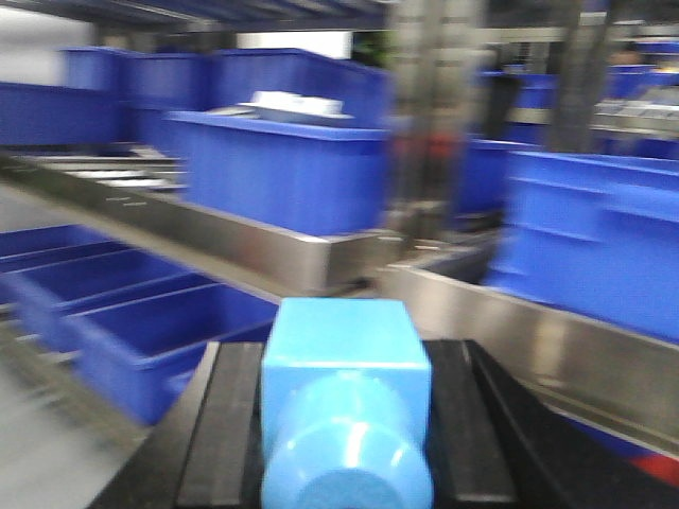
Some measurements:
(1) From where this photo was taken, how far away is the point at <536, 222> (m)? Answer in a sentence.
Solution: The point at <536, 222> lies at roughly 0.554 metres from the camera.
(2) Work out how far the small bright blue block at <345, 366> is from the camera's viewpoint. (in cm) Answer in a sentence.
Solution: The z-distance from the camera to the small bright blue block at <345, 366> is 9.7 centimetres.
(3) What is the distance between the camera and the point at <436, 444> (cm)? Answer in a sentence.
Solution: The depth of the point at <436, 444> is 9.3 centimetres.
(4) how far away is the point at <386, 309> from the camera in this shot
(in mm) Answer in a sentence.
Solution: Along the camera's viewing axis, the point at <386, 309> is 121 millimetres out.
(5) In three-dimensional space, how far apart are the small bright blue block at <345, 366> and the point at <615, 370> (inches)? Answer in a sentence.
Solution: The 3D distance between the small bright blue block at <345, 366> and the point at <615, 370> comes to 19.0 inches.
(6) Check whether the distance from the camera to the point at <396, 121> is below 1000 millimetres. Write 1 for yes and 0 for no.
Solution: 1
